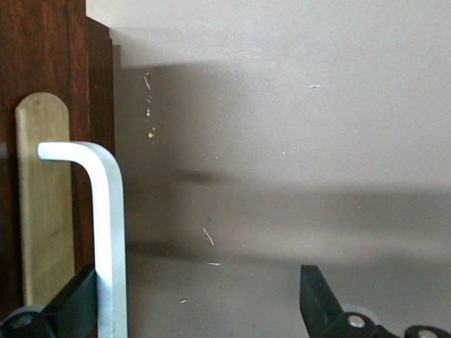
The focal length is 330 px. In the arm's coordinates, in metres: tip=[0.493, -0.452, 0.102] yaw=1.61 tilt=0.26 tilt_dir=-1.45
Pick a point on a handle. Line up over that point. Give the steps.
Handle: pixel (111, 230)
Going straight down, the gripper lands at: (246, 208)
Offset right in the picture ≈ -0.029 m
Offset up in the picture ≈ 0.031 m, after correcting for the viewing angle (in raw pixels, the point is below the landing spot)
Picture right, in the arm's axes = (cos(yaw), sin(yaw)) = (cos(1.61), sin(1.61)) = (-0.039, 0.999)
Picture up, in the arm's axes = (-sin(yaw), cos(yaw)) = (-0.999, -0.039)
Move = offset right · picture right + offset up · picture up = -0.029 · (-0.039, 0.999) + 0.031 · (-0.999, -0.039) = (-0.030, -0.030) m
Target = tip + move = (0.493, -0.452) + (-0.030, -0.030) = (0.463, -0.482) m
Length of the move = √((-0.030)² + (-0.030)²) = 0.042 m
Already lined up (within 0.02 m)? 0.042 ≥ 0.02, so no
